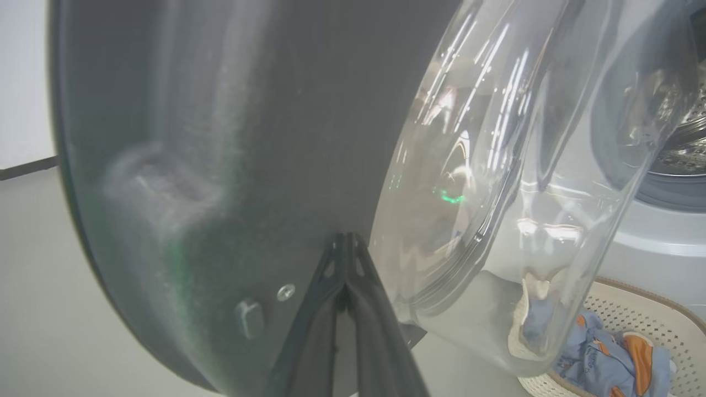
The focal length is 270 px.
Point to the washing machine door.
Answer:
(249, 110)

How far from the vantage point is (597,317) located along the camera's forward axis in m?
0.493

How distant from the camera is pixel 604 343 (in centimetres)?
48.0

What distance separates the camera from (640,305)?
446 millimetres

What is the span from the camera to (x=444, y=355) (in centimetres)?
50.0

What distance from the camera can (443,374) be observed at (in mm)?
478
